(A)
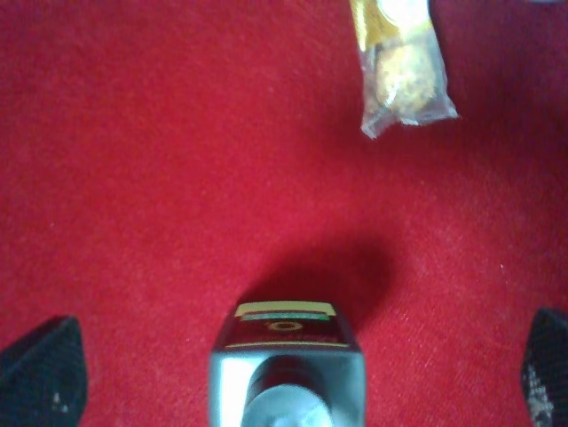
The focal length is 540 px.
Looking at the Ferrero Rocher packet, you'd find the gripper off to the left in this shot.
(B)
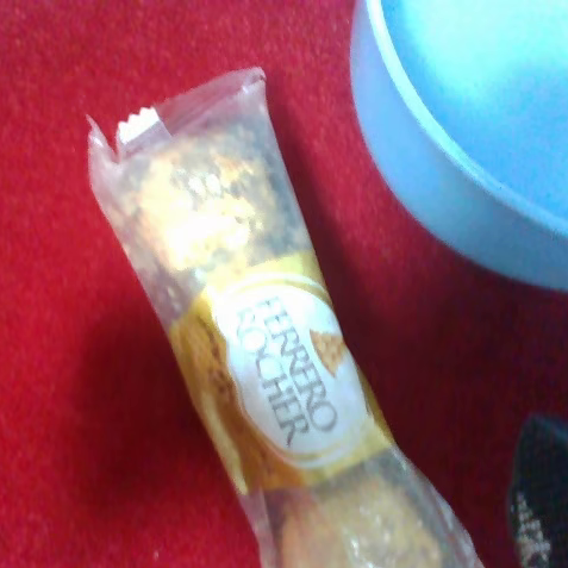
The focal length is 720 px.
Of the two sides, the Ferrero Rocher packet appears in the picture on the left.
